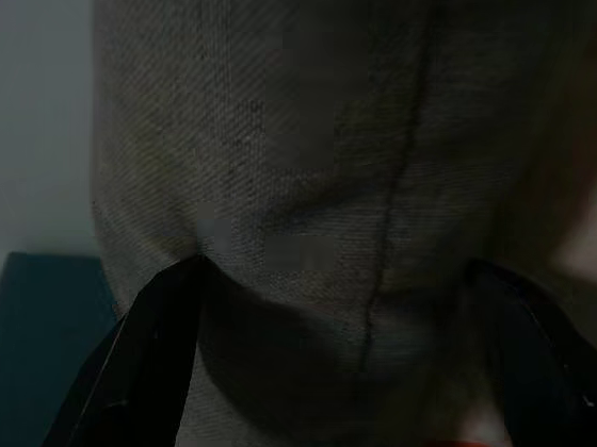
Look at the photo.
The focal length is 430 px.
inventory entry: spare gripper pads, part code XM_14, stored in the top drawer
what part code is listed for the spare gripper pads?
the part code listed is XM_14.

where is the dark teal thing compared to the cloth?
it's to the left of the cloth, next to the black finger on that side.

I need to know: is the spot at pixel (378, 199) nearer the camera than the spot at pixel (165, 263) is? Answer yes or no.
yes

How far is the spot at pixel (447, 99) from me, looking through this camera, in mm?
The spot at pixel (447, 99) is at a depth of 65 mm.

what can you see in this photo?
a large piece of greyish fabric with a seam, two black gripper fingers, a dark teal thing on the left and a pale surface behind it.

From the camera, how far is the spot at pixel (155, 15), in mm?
From where the picture was taken, the spot at pixel (155, 15) is about 66 mm away.

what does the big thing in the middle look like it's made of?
woven cloth, maybe denim

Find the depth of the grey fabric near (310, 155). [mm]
Along the camera's viewing axis, the grey fabric near (310, 155) is 69 mm out.

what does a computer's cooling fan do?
it moves air over the hot parts so they don't overheat.

